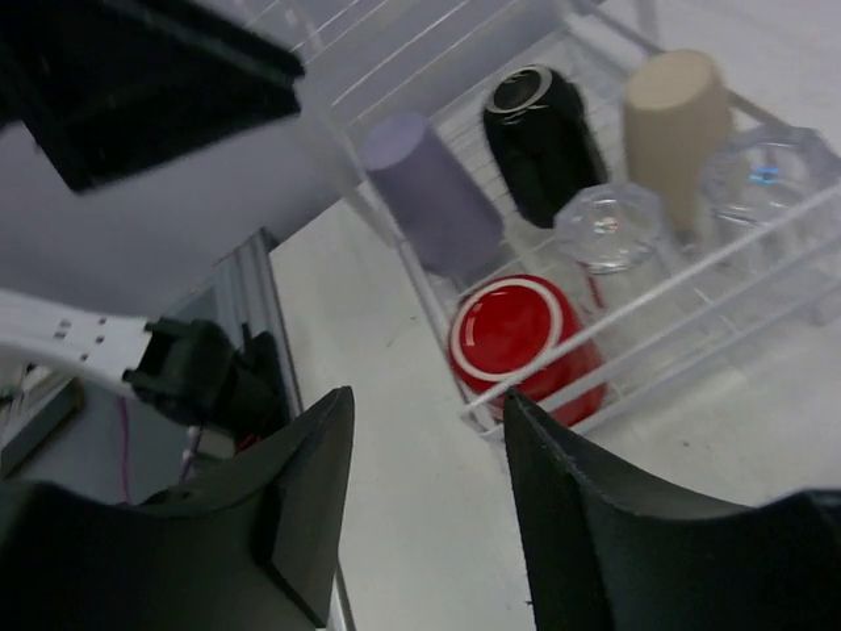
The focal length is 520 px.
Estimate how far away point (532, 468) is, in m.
0.111
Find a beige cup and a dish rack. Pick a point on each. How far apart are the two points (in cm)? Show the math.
Beige cup: at (678, 118), depth ~ 31.1 cm
Dish rack: at (737, 351), depth ~ 36.6 cm
Offset in the image plane ~ 16.0 cm
Depth offset = 36.6 - 31.1 = 5.5 cm
Distance = sqrt(offset in the image plane**2 + depth offset**2) = sqrt(16.0**2 + 5.5**2) = 16.9 cm
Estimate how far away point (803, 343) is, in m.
0.348
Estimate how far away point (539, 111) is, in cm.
35.7
